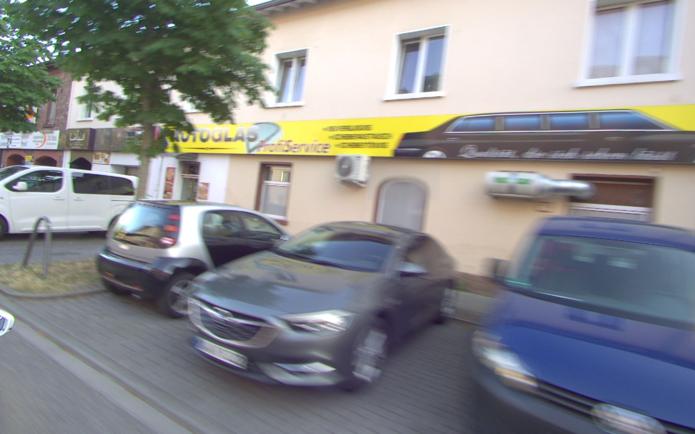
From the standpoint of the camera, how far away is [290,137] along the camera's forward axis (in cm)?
1094

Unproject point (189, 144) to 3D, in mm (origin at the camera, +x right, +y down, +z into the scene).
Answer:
(-6031, -3006, 13479)

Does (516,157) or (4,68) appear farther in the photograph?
(4,68)

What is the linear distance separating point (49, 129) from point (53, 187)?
15355mm

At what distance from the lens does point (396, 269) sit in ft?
12.6

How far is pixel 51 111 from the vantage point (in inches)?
821

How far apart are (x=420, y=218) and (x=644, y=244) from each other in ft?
20.4

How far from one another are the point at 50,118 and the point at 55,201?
16.2 metres

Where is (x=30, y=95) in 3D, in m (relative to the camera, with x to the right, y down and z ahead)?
(-11.37, -4.51, 12.77)

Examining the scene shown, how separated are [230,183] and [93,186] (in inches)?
155

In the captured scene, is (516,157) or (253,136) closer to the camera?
(516,157)

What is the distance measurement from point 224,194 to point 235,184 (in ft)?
1.95

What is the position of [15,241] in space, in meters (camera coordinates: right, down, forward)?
(-8.14, 0.35, 8.71)

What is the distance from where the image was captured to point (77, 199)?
9608 mm

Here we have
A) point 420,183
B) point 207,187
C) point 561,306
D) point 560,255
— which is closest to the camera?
point 561,306

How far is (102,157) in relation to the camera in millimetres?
17037

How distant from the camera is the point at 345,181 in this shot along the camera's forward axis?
31.9 ft

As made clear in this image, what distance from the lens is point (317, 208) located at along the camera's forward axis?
34.5ft

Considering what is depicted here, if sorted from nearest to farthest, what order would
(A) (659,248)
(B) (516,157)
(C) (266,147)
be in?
(A) (659,248) < (B) (516,157) < (C) (266,147)

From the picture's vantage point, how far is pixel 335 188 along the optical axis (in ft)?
33.7

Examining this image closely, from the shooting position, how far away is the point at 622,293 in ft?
12.1

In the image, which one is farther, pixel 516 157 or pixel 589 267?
pixel 516 157

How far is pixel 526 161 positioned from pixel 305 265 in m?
6.17
